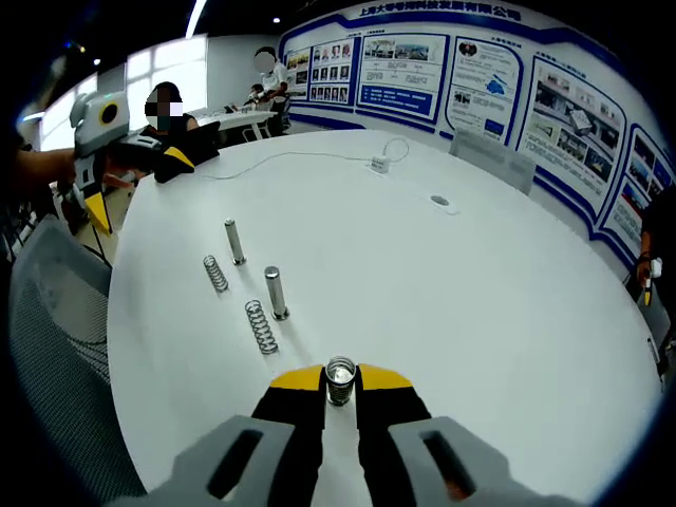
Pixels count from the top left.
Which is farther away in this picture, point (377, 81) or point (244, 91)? Point (244, 91)
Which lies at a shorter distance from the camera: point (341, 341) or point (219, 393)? Point (219, 393)
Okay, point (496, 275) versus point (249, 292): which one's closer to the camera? Point (249, 292)
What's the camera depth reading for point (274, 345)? 6.8 in
